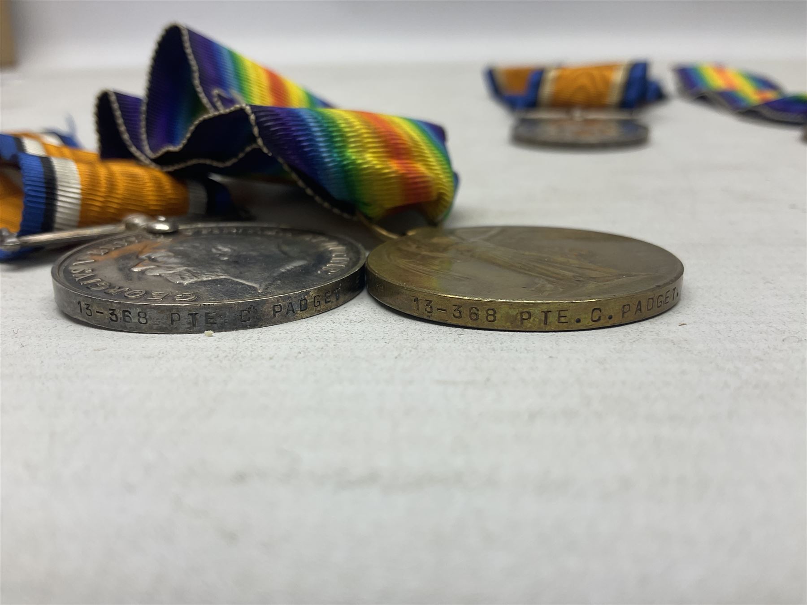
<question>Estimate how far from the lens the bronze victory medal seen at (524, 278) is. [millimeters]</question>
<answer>136 mm</answer>
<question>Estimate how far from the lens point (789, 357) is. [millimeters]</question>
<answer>128 mm</answer>
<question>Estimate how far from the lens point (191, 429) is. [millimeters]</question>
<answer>116 mm</answer>
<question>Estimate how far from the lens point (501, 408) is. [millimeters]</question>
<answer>119 mm</answer>
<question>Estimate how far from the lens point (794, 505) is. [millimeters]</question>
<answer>109 mm</answer>
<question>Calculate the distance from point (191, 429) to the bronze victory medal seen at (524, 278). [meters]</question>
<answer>0.042 m</answer>
